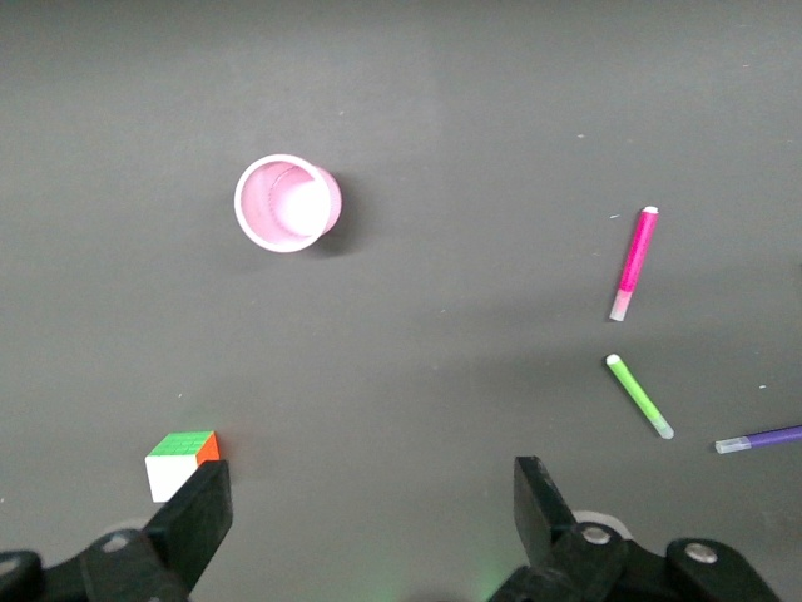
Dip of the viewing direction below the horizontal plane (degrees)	78 degrees
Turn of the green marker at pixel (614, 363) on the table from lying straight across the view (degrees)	51 degrees
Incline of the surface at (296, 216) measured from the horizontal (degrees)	4 degrees
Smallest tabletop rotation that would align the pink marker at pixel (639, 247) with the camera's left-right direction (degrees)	78 degrees
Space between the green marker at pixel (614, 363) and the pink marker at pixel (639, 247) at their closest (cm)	4.2 cm
